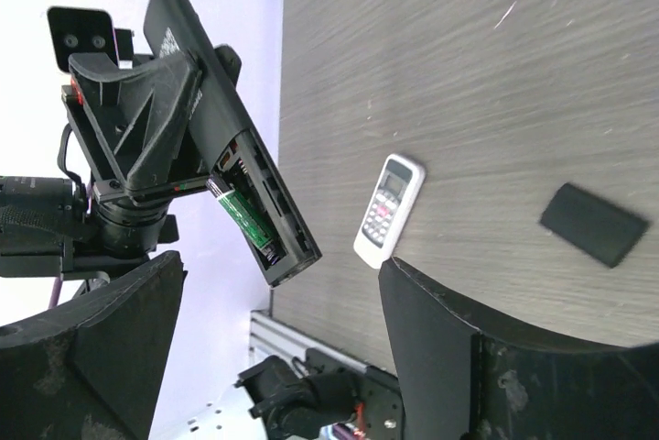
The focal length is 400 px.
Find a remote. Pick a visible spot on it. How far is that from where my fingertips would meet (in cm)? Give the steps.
Where the fingertips would meet: at (280, 266), depth: about 14.9 cm
Remote: at (401, 179), depth: about 44.4 cm
Forward = object depth - fingertip depth = 44.4 - 14.9 = 29.5 cm
Right of the fingertips: about 12.9 cm
Down from the fingertips: about -6.4 cm
Distance = sqrt(forward^2 + right^2 + down^2) = sqrt(29.5^2 + 12.9^2 + (-6.4)^2) = 32.8 cm
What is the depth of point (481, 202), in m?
0.38
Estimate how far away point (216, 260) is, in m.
0.76
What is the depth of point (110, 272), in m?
0.30
